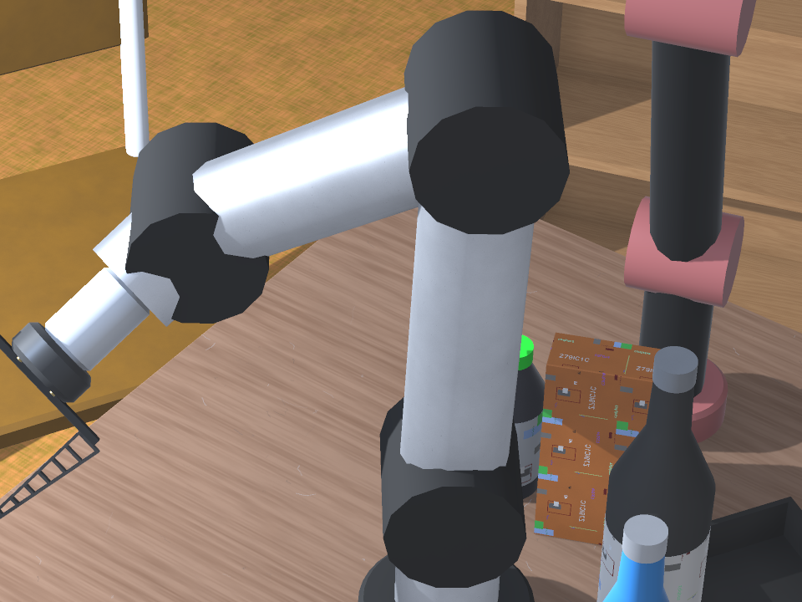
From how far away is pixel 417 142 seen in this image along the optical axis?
164.7 centimetres

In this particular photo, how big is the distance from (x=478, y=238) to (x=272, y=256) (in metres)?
1.984

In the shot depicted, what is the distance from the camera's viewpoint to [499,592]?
1.985 meters

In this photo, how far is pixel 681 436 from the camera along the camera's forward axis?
1.814 m

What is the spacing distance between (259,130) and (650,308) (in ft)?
6.147

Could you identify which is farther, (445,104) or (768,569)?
(768,569)

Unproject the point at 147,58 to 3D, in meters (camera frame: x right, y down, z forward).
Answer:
(-0.395, -0.377, 4.065)

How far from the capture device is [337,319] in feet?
7.511

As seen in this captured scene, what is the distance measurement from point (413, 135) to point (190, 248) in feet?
0.841

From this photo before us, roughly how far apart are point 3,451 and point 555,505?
56.87 inches

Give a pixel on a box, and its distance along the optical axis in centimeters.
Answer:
(587, 430), 200.5 centimeters

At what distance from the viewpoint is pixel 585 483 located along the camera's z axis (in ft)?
6.690

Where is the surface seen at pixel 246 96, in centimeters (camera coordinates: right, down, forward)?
(-23.6, -31.2, 399.1)

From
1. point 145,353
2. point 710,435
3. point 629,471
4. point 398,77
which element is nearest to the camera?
point 629,471

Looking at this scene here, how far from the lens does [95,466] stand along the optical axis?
213.6 cm

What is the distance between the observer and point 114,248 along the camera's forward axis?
73.88 inches

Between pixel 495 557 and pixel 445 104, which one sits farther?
pixel 495 557

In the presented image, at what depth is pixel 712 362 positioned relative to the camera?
2.201 metres
